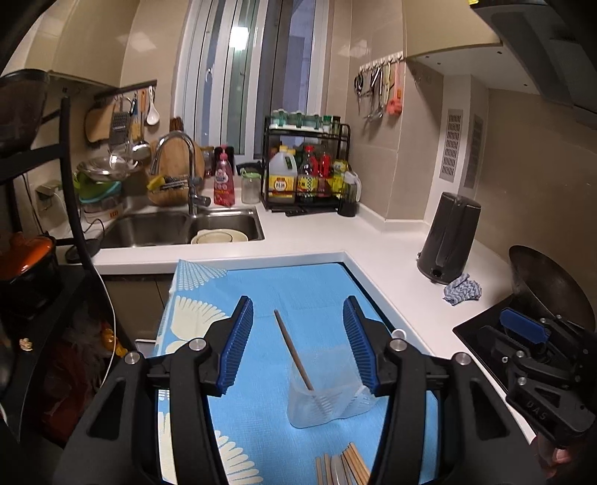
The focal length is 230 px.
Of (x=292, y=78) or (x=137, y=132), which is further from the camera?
(x=292, y=78)

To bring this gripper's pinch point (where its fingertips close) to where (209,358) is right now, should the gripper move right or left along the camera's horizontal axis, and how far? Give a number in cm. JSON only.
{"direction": "left", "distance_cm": 3.2}

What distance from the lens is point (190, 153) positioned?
82.2cm

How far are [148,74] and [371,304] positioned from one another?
4.427ft

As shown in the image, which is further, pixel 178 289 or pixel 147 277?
pixel 147 277

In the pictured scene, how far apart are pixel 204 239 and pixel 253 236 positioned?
19.5cm

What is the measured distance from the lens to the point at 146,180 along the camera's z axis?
2.952ft

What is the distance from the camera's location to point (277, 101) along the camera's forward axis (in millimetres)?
1042

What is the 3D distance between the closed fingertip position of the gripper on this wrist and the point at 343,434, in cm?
30.4

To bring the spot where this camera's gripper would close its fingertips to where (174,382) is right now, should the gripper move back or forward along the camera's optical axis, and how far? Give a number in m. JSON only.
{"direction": "back", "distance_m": 0.075}

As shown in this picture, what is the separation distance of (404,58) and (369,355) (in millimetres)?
928

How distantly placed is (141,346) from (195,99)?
1.182m

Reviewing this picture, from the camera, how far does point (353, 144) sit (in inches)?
39.76

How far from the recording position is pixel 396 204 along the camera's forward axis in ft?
2.692

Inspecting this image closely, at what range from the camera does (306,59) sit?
952 millimetres

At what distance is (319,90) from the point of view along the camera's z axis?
103.7 centimetres

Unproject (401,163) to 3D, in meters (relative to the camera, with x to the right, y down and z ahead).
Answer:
(0.375, -0.291, 0.749)

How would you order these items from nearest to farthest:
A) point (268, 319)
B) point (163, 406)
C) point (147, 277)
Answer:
point (163, 406) → point (268, 319) → point (147, 277)

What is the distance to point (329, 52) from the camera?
2.973 feet

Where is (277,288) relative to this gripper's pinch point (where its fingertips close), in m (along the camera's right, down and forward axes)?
(-0.055, 0.082, 0.446)

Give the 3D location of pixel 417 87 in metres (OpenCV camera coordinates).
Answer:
(0.438, -0.578, 0.618)

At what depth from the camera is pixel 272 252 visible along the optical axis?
67.2 cm

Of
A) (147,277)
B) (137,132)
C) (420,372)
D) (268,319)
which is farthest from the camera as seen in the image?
(137,132)

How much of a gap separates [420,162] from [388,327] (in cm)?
63.6

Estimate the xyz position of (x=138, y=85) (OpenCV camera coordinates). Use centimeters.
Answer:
(-78.2, -76.4, 70.4)

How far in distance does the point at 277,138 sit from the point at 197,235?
56.2cm

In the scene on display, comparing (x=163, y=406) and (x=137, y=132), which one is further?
(x=137, y=132)
